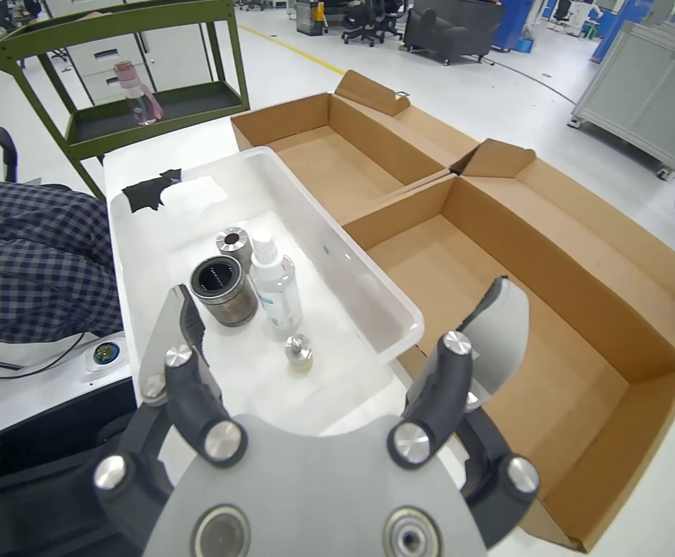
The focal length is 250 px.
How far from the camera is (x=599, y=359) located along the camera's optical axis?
10.30 inches

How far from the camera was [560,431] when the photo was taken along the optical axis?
223 millimetres

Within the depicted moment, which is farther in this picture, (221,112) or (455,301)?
(221,112)

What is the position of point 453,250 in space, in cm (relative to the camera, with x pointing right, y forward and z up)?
(17.0, 35.0, 2.4)

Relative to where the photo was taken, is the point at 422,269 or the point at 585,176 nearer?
the point at 422,269

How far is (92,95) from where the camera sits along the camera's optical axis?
1.305 m

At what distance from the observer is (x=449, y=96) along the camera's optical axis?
6.918 ft

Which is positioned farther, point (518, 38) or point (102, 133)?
point (518, 38)

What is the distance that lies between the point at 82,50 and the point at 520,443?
2212mm

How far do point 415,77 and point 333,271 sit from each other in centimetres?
288.5

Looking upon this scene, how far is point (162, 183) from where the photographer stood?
28.5 centimetres

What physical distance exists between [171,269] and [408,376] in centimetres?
32.1

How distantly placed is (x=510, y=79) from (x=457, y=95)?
0.954 m

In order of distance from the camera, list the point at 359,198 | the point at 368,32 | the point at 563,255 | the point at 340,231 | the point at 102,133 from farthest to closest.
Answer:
the point at 368,32 → the point at 102,133 → the point at 359,198 → the point at 563,255 → the point at 340,231

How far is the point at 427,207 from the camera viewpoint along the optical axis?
35.9cm

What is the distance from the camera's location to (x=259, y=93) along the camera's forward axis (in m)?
2.048

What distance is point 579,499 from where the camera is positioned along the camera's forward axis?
17.1cm

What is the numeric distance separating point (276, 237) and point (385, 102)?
45.6 cm

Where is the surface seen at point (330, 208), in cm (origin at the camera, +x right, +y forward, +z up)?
(-0.2, 39.5, 9.4)

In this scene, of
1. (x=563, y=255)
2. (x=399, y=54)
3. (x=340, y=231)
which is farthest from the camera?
(x=399, y=54)

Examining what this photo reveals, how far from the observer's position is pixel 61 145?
0.738 m

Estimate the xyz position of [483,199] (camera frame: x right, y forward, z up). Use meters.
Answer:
(0.200, 0.325, 0.091)

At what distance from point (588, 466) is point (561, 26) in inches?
283.37
